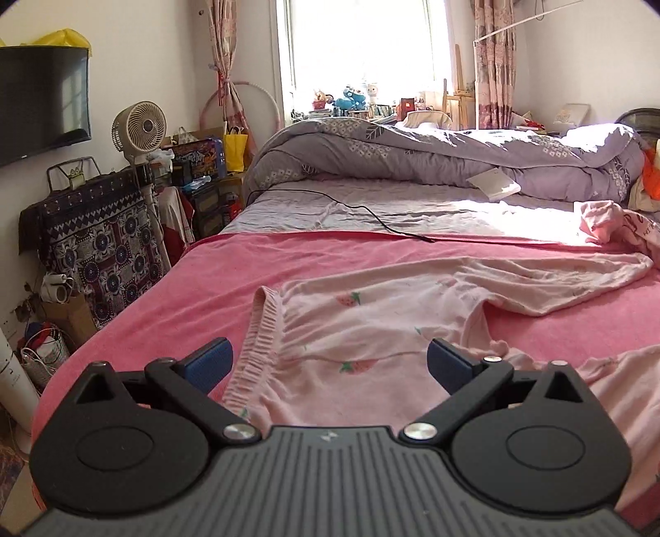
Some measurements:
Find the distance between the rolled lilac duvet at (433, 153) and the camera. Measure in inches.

It's roughly 38.4 inches from the lens.

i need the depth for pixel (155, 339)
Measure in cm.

Its depth is about 27.9 centimetres.

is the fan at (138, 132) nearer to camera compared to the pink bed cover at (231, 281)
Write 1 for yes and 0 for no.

0

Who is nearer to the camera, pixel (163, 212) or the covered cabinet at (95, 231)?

The covered cabinet at (95, 231) is nearer the lens.

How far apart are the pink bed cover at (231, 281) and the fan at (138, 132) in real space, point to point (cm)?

Best guess: 114.8 centimetres.

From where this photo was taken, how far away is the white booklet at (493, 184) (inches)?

Maybe 34.3 inches.

